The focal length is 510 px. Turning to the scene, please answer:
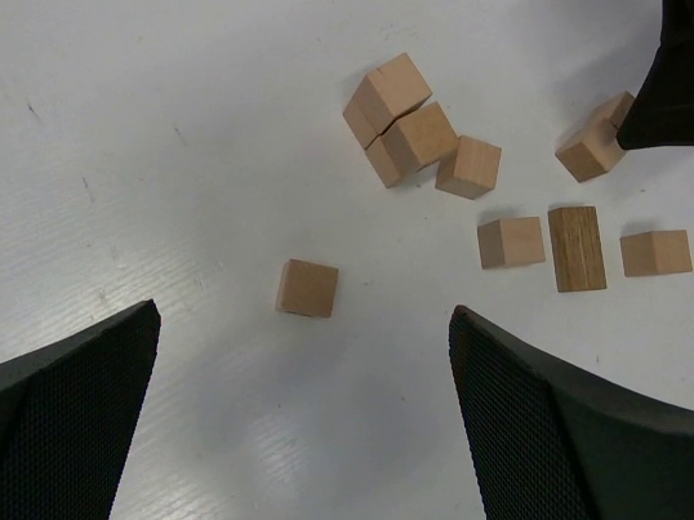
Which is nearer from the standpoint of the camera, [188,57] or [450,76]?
[188,57]

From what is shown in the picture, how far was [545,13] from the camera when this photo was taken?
1.299 feet

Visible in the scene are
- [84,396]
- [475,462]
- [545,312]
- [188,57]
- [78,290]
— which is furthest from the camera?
[545,312]

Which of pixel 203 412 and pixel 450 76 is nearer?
pixel 203 412

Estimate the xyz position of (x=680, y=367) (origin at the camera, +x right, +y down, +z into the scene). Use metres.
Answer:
(0.248, 0.080, 0.387)

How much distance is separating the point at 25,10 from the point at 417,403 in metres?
0.35

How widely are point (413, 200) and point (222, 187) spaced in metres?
0.13

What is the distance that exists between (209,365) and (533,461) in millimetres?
242

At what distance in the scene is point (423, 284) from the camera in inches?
13.51

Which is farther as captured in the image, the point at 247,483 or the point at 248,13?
the point at 248,13

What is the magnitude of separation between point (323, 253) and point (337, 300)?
0.103 feet

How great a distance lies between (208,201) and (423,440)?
0.21 meters

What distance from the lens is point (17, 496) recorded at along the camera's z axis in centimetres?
8.0

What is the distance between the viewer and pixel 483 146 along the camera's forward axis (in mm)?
333

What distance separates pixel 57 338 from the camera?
0.925 feet

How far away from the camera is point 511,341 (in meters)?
0.12

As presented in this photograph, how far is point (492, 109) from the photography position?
374 millimetres

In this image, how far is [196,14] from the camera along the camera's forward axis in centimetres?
32.6

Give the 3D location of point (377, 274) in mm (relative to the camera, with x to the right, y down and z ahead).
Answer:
(20, 9, 336)

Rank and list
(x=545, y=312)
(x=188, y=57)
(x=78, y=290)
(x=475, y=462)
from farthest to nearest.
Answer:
(x=545, y=312), (x=188, y=57), (x=78, y=290), (x=475, y=462)

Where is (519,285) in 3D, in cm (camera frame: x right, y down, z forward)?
(12.1, 1.8, 36.1)

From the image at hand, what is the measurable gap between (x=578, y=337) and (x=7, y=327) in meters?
0.37

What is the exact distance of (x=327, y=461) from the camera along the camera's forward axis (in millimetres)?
313
